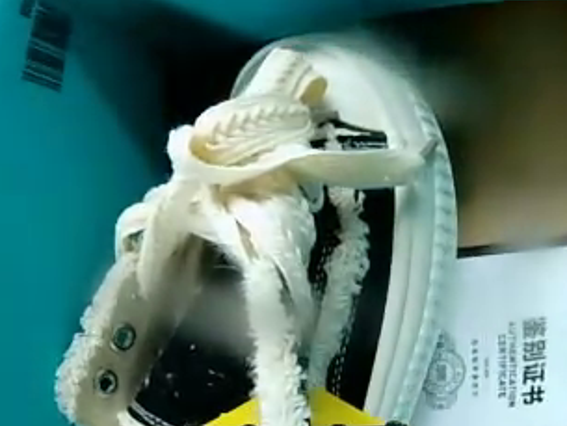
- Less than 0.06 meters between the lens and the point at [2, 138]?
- Nope
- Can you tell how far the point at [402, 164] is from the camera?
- 11 centimeters
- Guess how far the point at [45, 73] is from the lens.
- 13 centimeters
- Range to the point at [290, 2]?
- 19 centimeters
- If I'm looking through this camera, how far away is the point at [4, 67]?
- 11 centimeters
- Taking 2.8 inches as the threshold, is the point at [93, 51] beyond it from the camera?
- Yep
